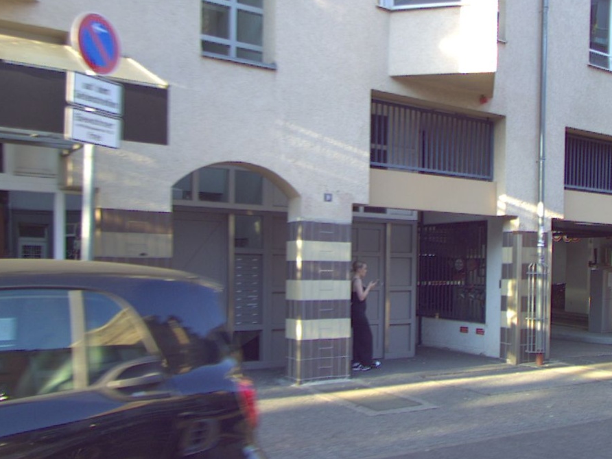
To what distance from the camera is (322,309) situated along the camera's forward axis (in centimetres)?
879

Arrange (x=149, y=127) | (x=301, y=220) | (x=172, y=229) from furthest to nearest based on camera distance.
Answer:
(x=172, y=229), (x=301, y=220), (x=149, y=127)

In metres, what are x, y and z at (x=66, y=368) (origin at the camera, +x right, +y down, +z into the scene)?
(-0.94, 0.53, 2.69)

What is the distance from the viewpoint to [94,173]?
7.36 meters

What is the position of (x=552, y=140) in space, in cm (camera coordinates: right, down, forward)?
(404, -139, 1116)

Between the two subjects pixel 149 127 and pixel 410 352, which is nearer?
pixel 149 127

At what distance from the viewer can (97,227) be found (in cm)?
745

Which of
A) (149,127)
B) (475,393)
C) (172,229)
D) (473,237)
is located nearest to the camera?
(149,127)

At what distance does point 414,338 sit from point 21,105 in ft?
24.4

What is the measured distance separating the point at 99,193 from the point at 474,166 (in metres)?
6.93

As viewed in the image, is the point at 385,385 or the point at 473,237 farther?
the point at 473,237

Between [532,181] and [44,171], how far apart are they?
728 centimetres

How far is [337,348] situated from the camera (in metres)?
8.86

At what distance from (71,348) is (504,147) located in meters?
9.00

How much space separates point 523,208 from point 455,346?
2.86 meters

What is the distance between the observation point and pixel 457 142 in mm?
12372

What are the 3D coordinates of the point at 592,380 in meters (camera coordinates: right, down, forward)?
(3.96, 2.00, 9.15)

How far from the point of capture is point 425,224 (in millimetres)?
13046

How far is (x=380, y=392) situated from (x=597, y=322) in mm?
8360

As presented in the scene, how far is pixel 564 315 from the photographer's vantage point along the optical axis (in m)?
18.8

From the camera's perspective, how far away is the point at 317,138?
8.82 m

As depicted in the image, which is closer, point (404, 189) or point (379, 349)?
point (404, 189)

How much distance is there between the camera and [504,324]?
10893 mm
